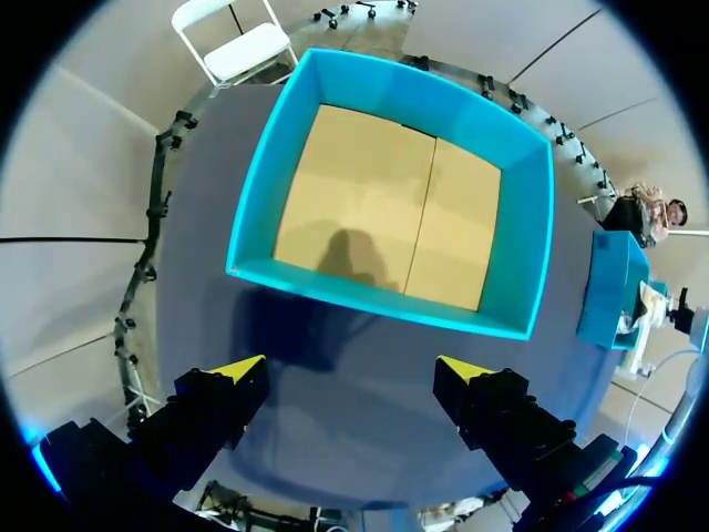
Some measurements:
What's the distance to pixel (524, 289) from the camera position in centimeters? Just the number. 26.3
Estimate depth: pixel (198, 296). Use centimeters. Just the number. 34.6
What's the depth of pixel (338, 237) in this frame in centimeters? Just the number. 35.1
Is the separation between pixel (391, 210) and the camera under 70 centimeters? True or false? true
How far off is pixel (306, 417) from whoever took this picture in centimeters? Just the number. 37.3
